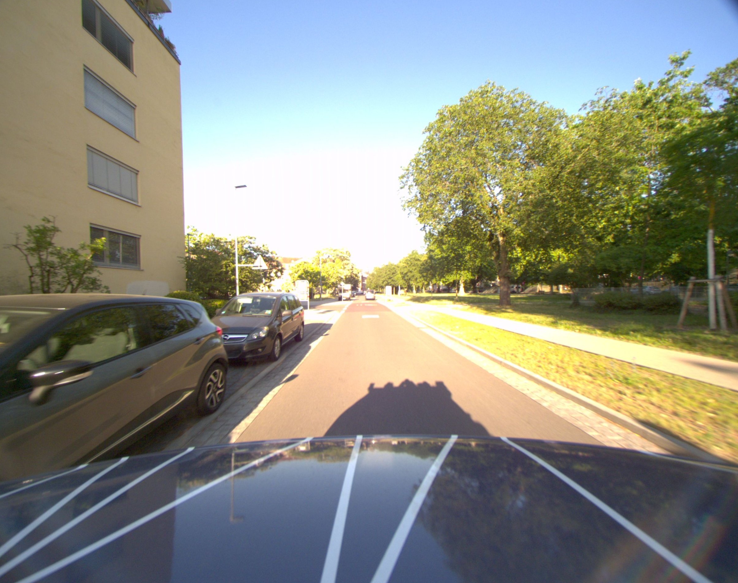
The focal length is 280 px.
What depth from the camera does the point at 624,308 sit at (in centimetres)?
1173

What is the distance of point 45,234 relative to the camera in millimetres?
7215

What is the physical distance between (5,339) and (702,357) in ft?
33.9

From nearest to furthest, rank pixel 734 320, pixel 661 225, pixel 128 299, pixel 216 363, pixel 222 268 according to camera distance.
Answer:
pixel 216 363
pixel 734 320
pixel 128 299
pixel 222 268
pixel 661 225

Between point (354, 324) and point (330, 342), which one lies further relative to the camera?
point (354, 324)

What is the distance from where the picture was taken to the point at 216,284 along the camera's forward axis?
44.9 ft

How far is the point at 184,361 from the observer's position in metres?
3.08

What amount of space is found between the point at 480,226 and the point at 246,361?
16811 millimetres

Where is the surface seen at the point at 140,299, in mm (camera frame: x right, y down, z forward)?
(-9786, 374, 11656)

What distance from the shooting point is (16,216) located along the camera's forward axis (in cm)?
751

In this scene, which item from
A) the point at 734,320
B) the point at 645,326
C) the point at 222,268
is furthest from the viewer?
the point at 222,268

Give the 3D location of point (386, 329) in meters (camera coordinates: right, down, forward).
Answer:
(0.74, 1.71, 12.61)

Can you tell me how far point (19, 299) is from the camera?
7.53 metres

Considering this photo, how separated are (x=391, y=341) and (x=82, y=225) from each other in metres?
11.3

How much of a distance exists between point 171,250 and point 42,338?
14052mm

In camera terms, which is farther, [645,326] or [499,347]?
[645,326]

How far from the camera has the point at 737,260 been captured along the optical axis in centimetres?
4051

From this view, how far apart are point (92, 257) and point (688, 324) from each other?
17.8 metres

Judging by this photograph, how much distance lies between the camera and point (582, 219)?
13945 mm

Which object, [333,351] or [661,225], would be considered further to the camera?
[661,225]

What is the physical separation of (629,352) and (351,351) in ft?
21.8

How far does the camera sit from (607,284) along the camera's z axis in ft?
84.5

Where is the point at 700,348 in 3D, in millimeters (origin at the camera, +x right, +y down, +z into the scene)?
(7260, 1261, 6396)
